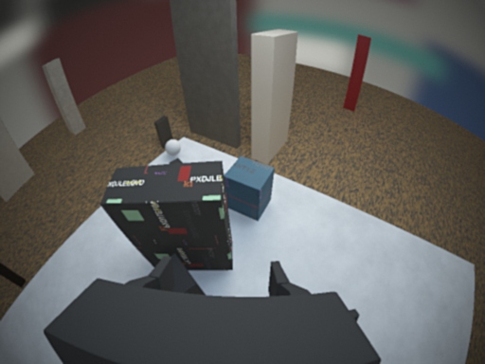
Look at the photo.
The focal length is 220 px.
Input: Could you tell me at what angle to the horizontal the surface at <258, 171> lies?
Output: 0°.
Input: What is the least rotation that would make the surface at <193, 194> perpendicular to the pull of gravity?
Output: 0°.
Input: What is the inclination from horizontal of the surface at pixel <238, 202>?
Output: 90°.
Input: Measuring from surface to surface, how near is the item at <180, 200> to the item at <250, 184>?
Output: 5.6 cm.
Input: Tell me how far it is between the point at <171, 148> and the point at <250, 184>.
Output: 25.6 cm.
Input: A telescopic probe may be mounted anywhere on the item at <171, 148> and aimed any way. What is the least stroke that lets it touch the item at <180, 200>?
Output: 22.6 cm.
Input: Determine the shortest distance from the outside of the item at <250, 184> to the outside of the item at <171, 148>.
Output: 18.7 cm.
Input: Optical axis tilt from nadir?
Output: 43°.
